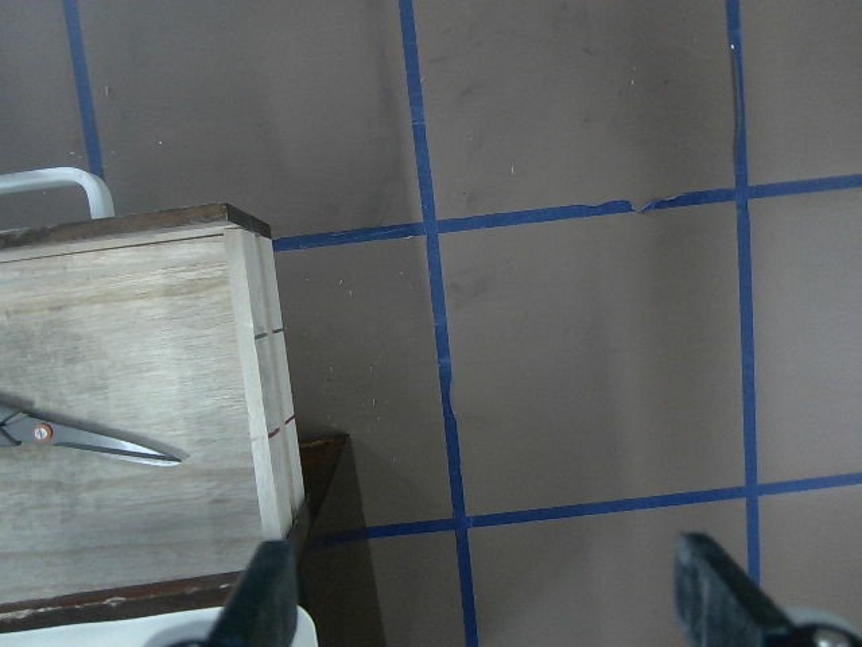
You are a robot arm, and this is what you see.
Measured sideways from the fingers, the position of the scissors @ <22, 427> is 25 centimetres to the left.
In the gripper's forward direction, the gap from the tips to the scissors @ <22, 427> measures 20 centimetres.
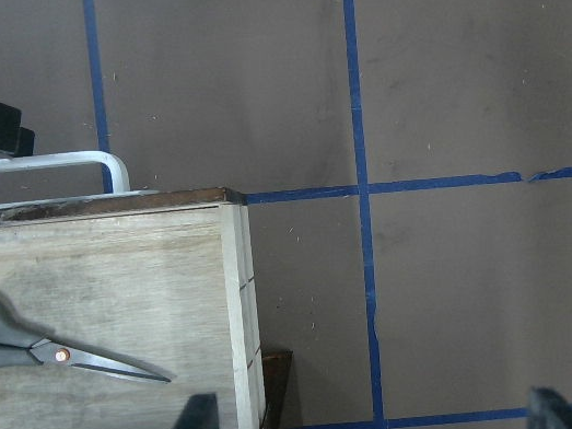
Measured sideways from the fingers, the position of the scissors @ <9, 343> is 25 centimetres to the left.
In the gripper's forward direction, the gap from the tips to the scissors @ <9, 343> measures 20 centimetres.
